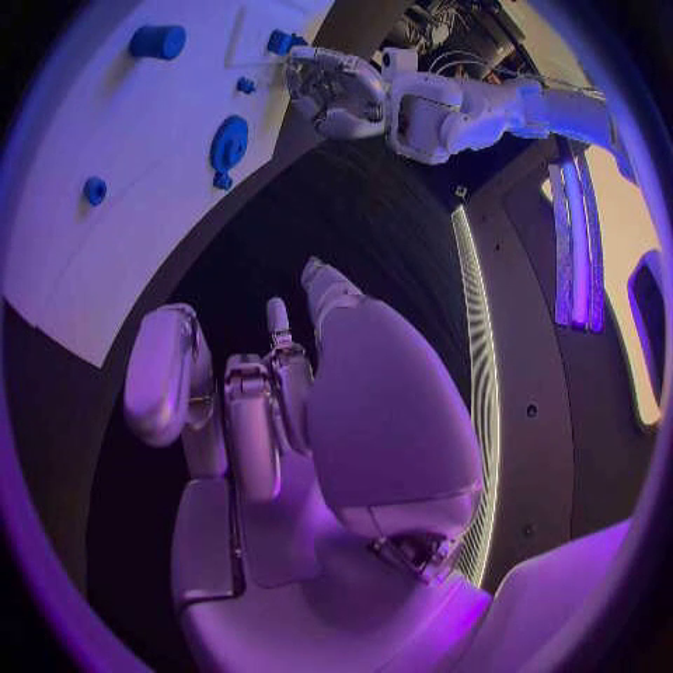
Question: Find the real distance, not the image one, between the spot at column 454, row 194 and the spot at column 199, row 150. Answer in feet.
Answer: 10.5 ft

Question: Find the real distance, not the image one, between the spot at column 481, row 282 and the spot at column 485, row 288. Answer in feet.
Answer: 0.3 ft

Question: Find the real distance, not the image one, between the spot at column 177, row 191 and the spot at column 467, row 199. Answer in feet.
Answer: 10.7 ft

